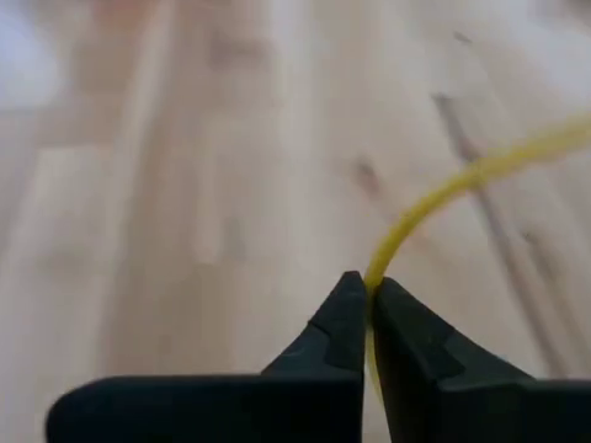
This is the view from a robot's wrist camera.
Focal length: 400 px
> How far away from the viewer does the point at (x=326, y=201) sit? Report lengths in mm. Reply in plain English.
Along the camera's viewing axis, the point at (x=326, y=201) is 194 mm out.
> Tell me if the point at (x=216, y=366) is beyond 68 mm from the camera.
Yes
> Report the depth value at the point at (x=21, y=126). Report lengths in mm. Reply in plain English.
The distance between the camera and the point at (x=21, y=126) comes out to 236 mm.
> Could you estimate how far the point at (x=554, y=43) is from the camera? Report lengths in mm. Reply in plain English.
From the viewpoint of this photo, the point at (x=554, y=43) is 258 mm away.
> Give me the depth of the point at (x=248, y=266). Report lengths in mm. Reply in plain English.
The range from the camera to the point at (x=248, y=266) is 177 mm.
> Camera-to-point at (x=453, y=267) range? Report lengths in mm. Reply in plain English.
The camera depth at the point at (x=453, y=267) is 170 mm.
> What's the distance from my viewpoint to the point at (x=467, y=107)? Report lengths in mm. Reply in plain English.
The point at (x=467, y=107) lies at roughly 227 mm from the camera.
